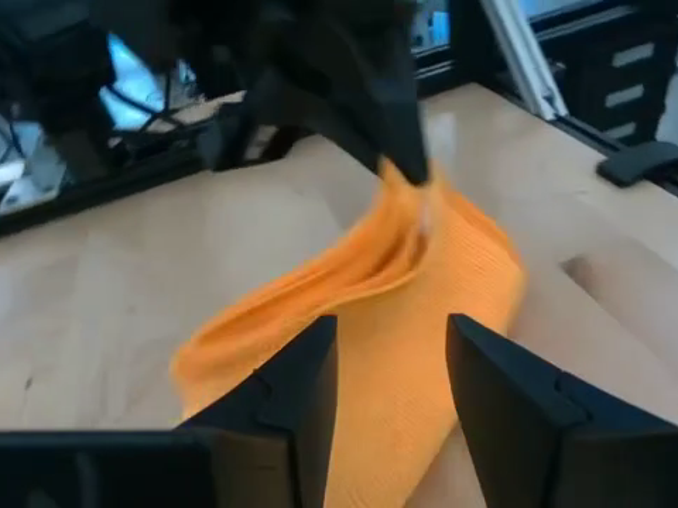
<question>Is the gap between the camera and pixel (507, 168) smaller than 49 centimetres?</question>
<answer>yes</answer>
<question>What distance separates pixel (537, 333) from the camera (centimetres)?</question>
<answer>approx. 20.9 centimetres</answer>
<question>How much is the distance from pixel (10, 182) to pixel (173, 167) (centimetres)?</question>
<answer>approx. 17.0 centimetres</answer>
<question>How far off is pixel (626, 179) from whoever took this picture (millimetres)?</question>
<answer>approx. 270 millimetres</answer>
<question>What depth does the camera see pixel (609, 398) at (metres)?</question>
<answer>approx. 0.065 metres</answer>
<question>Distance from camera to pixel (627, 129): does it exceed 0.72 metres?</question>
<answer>no</answer>
